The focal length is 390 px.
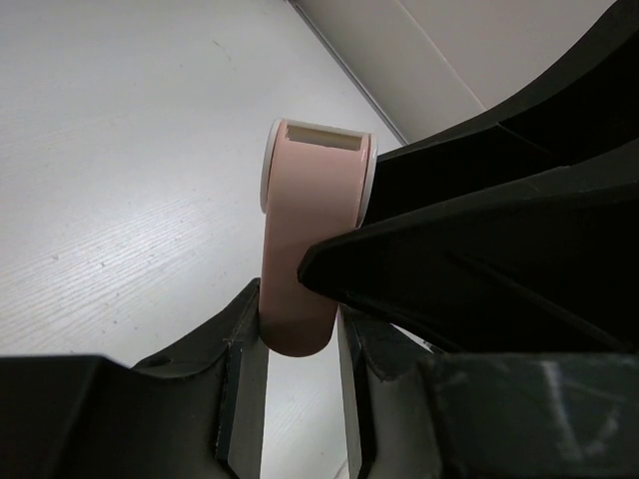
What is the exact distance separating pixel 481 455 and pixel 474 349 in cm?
7.5

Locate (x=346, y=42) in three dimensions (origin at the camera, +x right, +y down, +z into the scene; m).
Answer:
(0.054, -0.443, 0.848)

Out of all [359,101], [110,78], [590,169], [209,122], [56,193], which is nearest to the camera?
[590,169]

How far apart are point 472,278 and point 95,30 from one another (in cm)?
61.0

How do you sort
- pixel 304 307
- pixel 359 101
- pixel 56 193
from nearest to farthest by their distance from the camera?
pixel 304 307
pixel 56 193
pixel 359 101

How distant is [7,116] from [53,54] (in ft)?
0.36

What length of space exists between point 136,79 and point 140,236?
23.1 cm

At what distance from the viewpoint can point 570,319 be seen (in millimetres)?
89

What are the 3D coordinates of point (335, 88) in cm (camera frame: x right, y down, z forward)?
(2.7, -30.9, 76.7)

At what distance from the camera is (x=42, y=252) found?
36.8 cm

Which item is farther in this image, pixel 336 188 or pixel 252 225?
pixel 252 225

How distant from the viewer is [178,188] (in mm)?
479

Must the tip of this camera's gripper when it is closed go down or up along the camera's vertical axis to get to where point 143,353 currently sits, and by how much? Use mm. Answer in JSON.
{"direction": "down", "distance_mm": 90}

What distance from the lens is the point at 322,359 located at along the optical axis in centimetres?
49.0

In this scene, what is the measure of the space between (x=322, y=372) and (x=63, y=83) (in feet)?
1.52

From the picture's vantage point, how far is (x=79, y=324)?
1.181 ft

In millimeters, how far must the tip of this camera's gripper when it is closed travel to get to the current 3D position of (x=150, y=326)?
305

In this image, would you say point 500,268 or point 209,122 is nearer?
point 500,268

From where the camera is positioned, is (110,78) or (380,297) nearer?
(380,297)

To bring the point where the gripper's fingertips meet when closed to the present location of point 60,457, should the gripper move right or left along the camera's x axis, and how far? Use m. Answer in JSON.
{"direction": "left", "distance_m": 0.016}

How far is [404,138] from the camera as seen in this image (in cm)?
87.5

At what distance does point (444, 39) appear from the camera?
2.422ft

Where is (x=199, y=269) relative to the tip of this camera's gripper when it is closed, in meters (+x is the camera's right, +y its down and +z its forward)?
(-0.136, 0.012, 0.299)

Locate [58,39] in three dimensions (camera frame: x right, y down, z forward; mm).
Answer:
(-323, -252, 474)

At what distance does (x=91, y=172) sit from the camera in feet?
1.40

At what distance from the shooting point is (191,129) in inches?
20.78

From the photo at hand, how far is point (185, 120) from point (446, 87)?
522 mm
